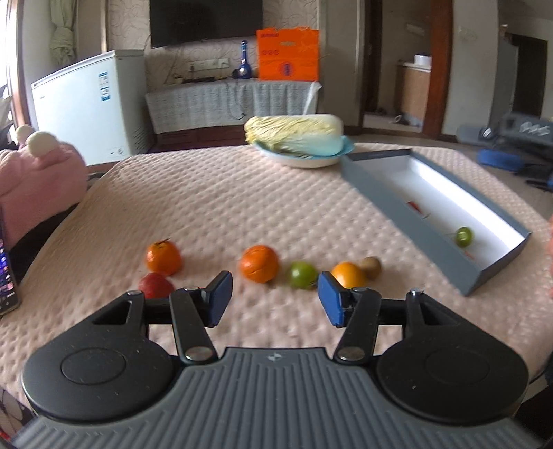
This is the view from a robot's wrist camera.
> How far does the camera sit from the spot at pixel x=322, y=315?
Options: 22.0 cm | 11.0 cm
22.0 cm
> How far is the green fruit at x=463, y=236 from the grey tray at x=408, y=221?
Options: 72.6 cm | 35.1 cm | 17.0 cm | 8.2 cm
8.2 cm
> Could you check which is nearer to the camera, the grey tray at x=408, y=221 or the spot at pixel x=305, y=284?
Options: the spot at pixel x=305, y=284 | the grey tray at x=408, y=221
the spot at pixel x=305, y=284
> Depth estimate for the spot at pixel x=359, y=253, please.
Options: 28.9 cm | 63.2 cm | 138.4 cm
28.9 cm
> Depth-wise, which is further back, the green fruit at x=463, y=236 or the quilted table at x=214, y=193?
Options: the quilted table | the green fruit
the quilted table
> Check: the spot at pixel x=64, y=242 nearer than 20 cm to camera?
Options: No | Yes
No
